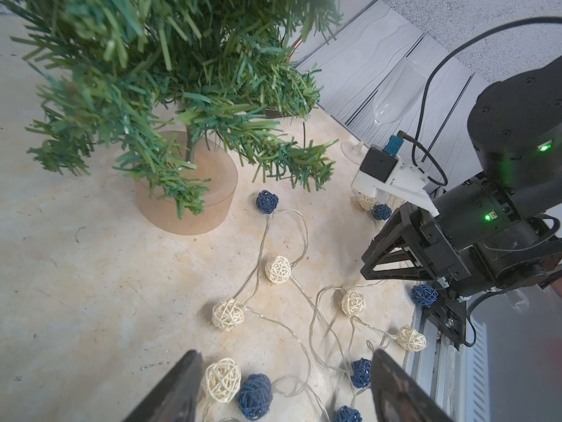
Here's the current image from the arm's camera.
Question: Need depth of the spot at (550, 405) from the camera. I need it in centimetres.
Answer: 35.0

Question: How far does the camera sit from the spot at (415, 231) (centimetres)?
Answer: 24.0

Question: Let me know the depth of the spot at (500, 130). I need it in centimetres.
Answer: 17.1

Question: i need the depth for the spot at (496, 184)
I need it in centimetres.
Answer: 20.8

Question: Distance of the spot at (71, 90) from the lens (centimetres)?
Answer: 11.4

